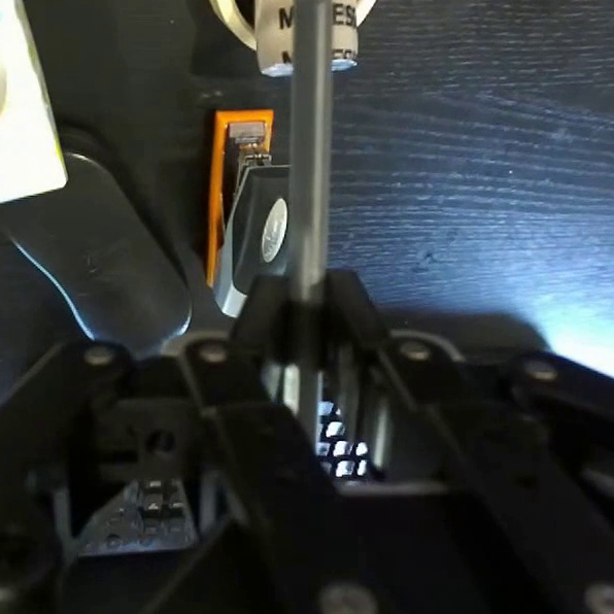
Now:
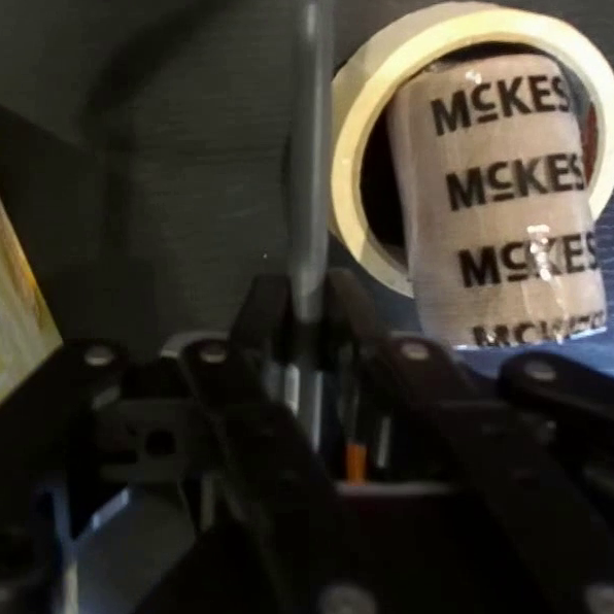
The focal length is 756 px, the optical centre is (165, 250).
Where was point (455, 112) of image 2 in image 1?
out of view
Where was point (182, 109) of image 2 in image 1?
out of view
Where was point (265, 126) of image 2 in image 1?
out of view
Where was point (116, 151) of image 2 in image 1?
out of view
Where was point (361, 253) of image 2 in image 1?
[228, 17]
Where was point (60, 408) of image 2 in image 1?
on the gripper
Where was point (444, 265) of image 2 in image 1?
[270, 17]
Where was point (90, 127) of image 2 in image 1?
out of view
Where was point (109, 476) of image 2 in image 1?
on the gripper
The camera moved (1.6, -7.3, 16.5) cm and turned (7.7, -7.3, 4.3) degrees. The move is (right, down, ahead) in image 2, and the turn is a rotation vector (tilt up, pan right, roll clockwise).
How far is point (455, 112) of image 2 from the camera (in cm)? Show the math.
In image 1: out of view, so can't triangulate
Estimated depth ≈ 20.3 cm
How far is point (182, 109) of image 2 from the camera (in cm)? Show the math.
In image 1: out of view, so can't triangulate
Estimated depth ≈ 23.6 cm
